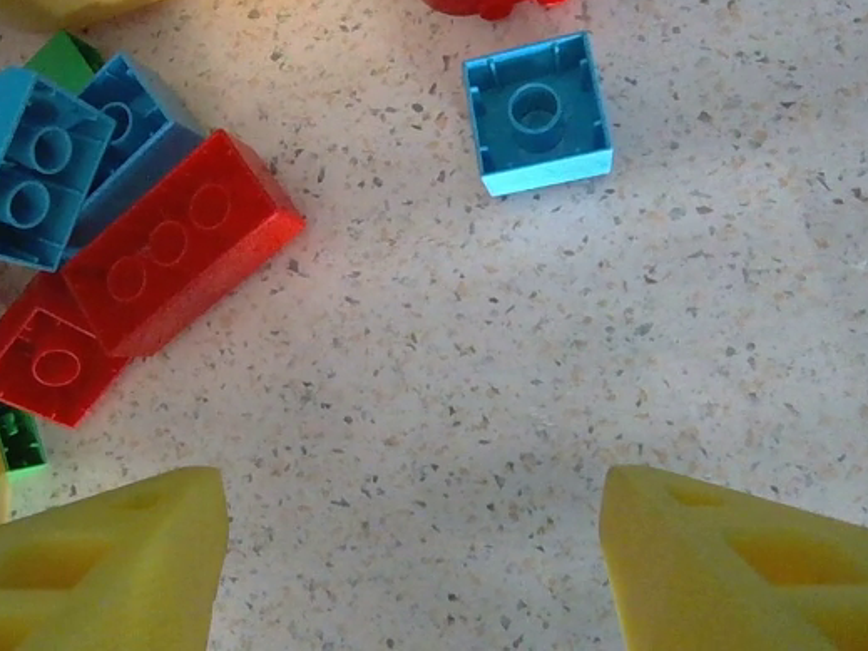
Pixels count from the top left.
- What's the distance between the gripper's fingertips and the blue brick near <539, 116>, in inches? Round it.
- The separation between the fingertips and the blue brick near <539, 116> measures 4 inches.
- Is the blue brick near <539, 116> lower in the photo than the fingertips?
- No.
